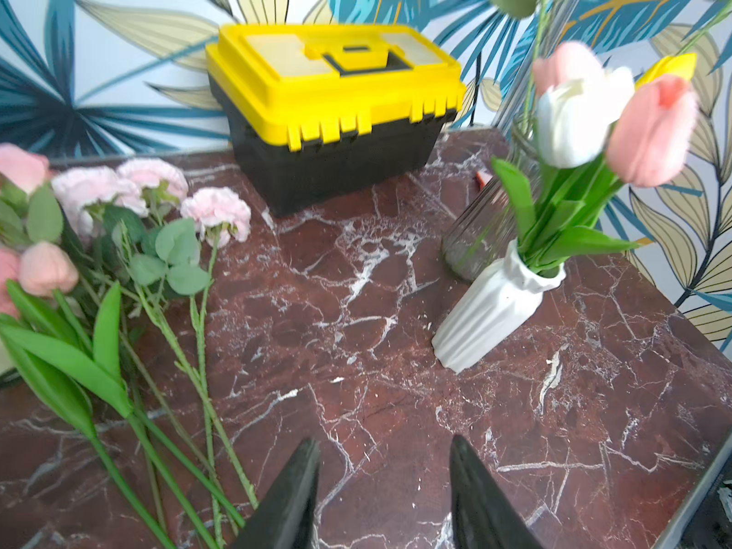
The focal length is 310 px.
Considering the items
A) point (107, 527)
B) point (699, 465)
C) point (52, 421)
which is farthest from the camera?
point (699, 465)

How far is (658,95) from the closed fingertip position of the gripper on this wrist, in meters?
0.186

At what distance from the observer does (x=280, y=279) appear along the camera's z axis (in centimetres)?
41.1

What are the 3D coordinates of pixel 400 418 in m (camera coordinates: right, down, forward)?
(0.039, 0.151, 0.345)

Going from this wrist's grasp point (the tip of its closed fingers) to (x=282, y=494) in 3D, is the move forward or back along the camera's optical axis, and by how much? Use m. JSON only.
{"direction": "back", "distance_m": 0.024}

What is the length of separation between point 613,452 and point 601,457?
2.1 centimetres

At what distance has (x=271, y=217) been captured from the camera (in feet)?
1.531

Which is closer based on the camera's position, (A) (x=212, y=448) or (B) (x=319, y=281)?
(A) (x=212, y=448)

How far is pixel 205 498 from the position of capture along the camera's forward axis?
0.905 ft

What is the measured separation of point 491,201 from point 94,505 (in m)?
0.485

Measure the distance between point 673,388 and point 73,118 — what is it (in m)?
0.949

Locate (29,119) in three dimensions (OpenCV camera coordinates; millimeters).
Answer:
(-437, -190, 424)

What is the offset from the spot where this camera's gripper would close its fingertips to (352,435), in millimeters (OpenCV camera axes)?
(-19, 108, 230)

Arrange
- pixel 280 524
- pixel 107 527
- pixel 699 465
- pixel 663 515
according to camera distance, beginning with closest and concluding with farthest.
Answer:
pixel 280 524, pixel 107 527, pixel 663 515, pixel 699 465

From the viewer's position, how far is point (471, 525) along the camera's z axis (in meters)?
0.071

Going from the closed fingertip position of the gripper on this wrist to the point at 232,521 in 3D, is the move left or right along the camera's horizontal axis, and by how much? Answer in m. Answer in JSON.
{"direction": "left", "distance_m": 0.118}

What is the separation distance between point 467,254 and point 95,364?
0.420 meters

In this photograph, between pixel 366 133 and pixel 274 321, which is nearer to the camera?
pixel 274 321

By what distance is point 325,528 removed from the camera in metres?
0.279

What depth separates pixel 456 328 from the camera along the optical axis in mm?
341

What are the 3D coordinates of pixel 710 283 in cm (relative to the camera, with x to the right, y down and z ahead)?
(65.9, 1.6, 54.9)

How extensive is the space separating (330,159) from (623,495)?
534 millimetres

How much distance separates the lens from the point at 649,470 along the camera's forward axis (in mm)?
368

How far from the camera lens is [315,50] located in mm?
399

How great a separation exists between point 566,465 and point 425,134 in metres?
0.492

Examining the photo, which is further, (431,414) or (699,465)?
(699,465)

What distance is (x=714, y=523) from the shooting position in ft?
1.110
